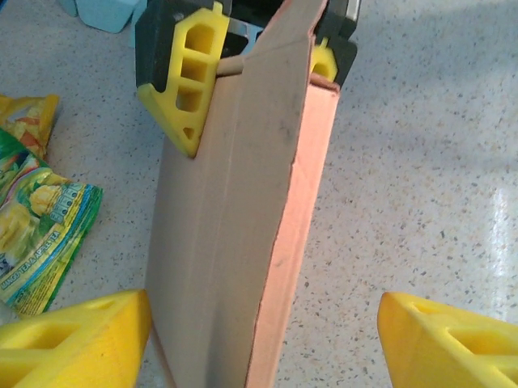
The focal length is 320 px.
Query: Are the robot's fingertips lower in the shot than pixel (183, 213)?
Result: Yes.
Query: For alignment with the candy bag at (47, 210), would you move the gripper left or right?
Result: Left, that's it.
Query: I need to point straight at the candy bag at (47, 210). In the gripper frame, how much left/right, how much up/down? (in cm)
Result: To center the candy bag at (47, 210) on the tool axis, the gripper moves 19.2 cm left and 6.6 cm down.
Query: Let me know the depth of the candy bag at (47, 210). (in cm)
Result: The camera is 27.7 cm from the candy bag at (47, 210).
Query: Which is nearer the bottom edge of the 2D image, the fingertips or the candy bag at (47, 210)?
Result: The fingertips are nearer the bottom of the 2D image than the candy bag at (47, 210).
